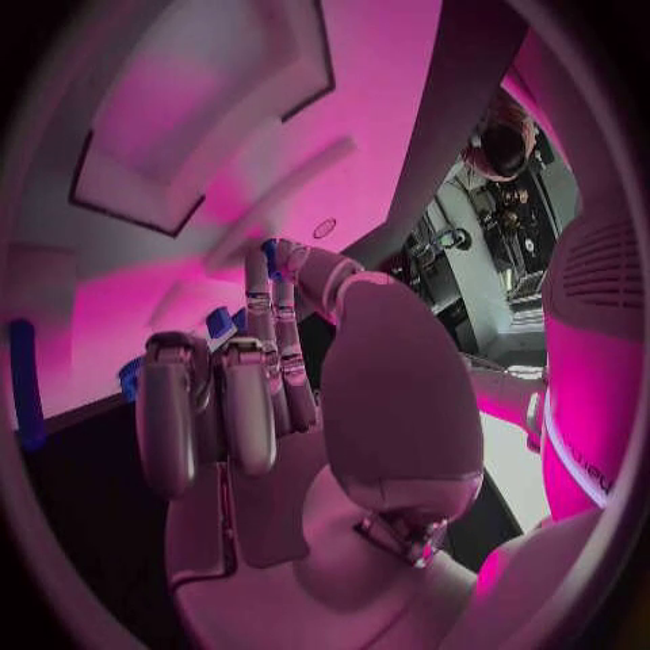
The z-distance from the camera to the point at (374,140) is 88 millimeters.
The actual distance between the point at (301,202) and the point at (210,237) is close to 58 millimeters.
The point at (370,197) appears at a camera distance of 150 millimeters.
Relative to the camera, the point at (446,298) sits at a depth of 1297 millimeters.
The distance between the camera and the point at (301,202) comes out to 106 millimeters.
